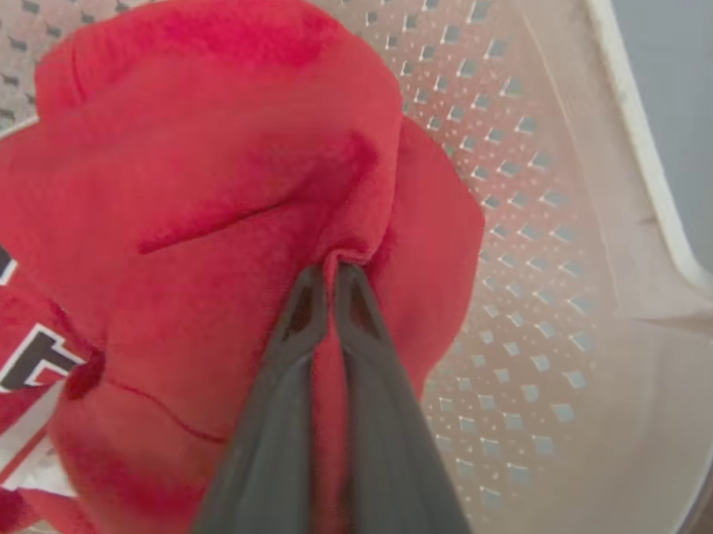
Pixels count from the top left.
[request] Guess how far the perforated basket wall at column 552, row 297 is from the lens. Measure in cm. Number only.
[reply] 17.5
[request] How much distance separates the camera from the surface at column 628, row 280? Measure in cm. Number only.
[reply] 14.1
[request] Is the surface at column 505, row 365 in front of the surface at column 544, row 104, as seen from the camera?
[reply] no
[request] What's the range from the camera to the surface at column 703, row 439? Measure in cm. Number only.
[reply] 12.1
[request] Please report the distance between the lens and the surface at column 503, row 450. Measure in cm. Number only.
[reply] 16.8
